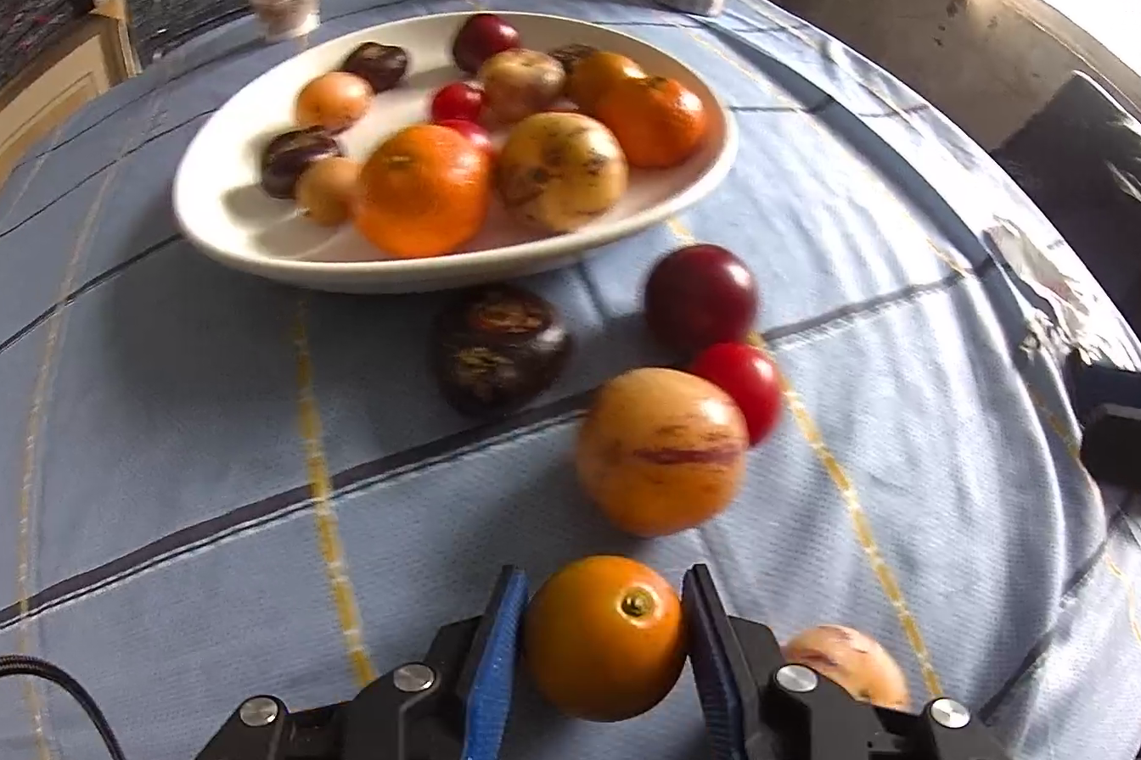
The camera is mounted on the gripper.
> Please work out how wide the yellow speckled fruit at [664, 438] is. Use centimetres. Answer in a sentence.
The physical width of the yellow speckled fruit at [664, 438] comes out to 4.1 cm.
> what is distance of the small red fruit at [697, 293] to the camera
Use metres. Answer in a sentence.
From where the picture was taken, the small red fruit at [697, 293] is about 0.153 m away.
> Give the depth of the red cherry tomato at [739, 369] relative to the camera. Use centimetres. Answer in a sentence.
The red cherry tomato at [739, 369] appears at a camera distance of 14.5 cm.
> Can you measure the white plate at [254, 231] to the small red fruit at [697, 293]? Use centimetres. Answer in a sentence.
The white plate at [254, 231] and the small red fruit at [697, 293] sit about 17.6 cm from each other.
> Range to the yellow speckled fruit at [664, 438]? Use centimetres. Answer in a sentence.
The distance from the camera to the yellow speckled fruit at [664, 438] is 11.8 cm.
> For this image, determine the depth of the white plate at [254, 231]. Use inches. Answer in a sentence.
The white plate at [254, 231] has a depth from the camera of 6.5 in.
